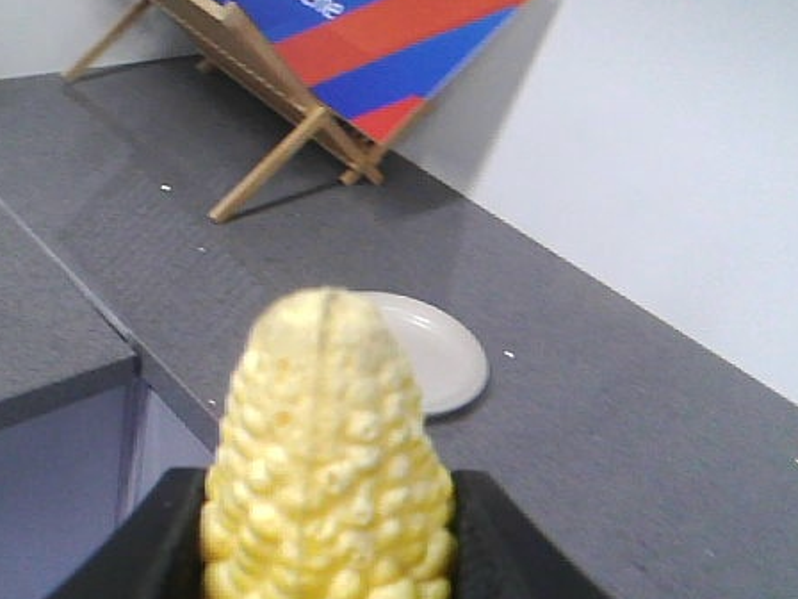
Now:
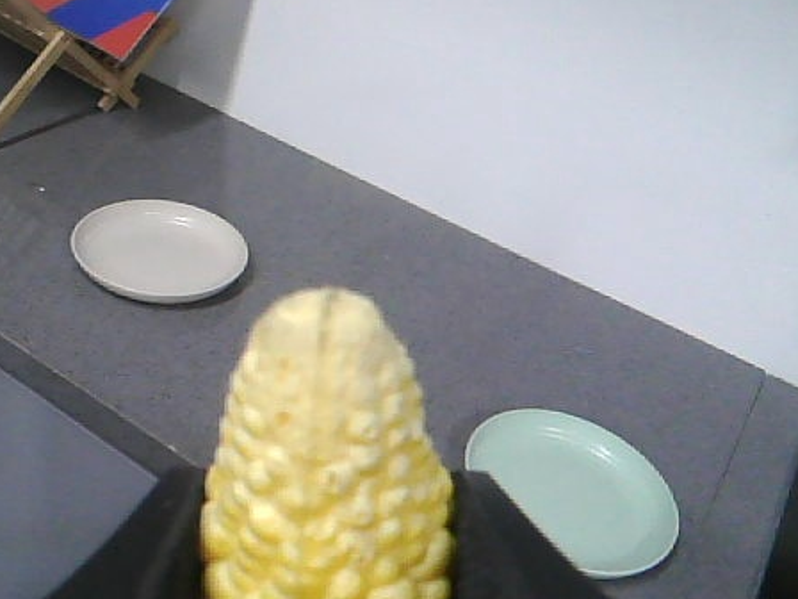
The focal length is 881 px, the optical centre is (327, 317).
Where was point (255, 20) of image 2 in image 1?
[519, 108]
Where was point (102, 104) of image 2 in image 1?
[345, 178]
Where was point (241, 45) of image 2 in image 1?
[498, 131]
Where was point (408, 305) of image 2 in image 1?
[665, 455]
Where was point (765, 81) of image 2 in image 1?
out of view
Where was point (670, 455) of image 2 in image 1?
out of view
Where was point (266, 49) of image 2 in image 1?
[526, 138]
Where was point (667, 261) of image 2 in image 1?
out of view
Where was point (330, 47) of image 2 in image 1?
[601, 145]
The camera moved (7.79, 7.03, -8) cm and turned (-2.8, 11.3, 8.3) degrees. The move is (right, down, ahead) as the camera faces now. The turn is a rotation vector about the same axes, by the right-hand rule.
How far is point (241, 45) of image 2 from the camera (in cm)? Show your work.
Same point in image 1: (498, 131)
Lens distortion: small
Corrected for the turn = (498, 131) rotated by (2.8, -11.3, -8.3) degrees = (292, 79)
Disparity in x = 292 − 241 = 51 px
Pixels from centre = 292 − 327 = -35 px
Depth = (focal length × move right − pixels from centre × move ahead) / disparity = (881 × 7.79 − (-35) × (-8)) / 51 = (6862.99 − 280) / 51 = 6582.99 / 51 = 129.1 cm
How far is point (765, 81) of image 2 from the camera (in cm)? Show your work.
Same point in image 1: out of view, so can't triangulate
Depth ≈ 93.9 cm
